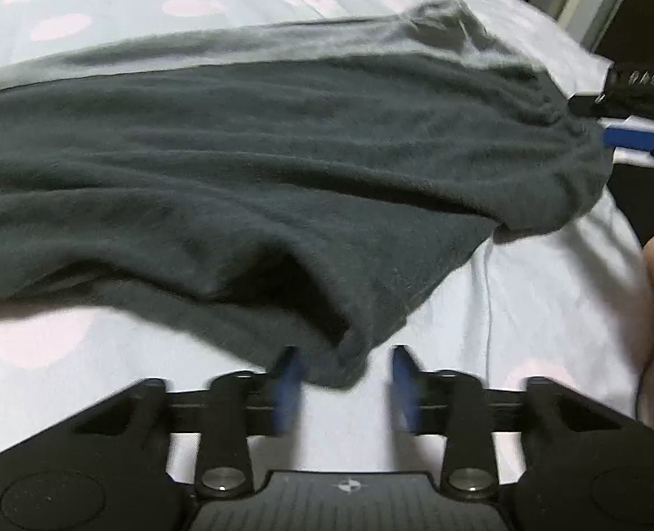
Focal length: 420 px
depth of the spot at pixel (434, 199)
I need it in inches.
The camera is 9.7in from the spot at pixel (434, 199).
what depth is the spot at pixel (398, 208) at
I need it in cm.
Approximately 23.9cm.
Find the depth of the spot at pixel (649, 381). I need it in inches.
Somewhere near 8.3in.
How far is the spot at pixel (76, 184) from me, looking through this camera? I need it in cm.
19.6cm.
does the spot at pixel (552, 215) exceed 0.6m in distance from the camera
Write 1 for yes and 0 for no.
0
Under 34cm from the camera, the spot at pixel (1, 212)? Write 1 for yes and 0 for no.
1
